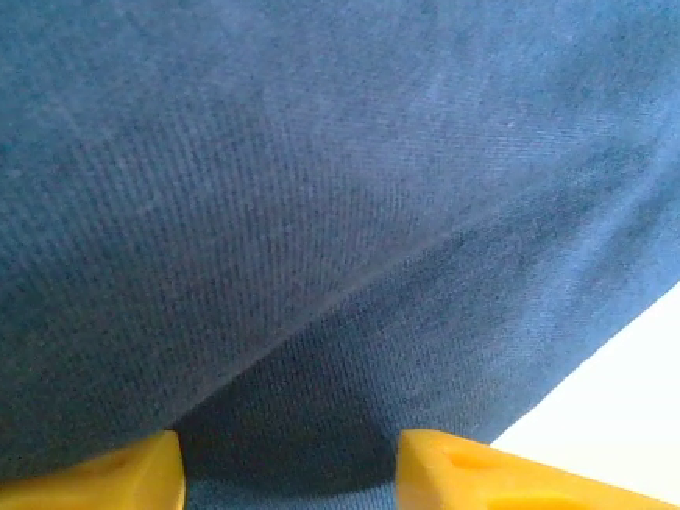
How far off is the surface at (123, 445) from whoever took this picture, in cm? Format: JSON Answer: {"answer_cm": 8.2}
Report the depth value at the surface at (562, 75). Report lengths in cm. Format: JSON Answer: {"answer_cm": 12.3}
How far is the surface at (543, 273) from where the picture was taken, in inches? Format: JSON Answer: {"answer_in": 5.0}
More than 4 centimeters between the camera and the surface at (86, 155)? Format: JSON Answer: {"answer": true}
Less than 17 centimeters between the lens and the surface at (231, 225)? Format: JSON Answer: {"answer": true}
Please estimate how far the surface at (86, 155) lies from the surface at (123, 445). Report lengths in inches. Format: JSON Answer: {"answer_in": 1.6}
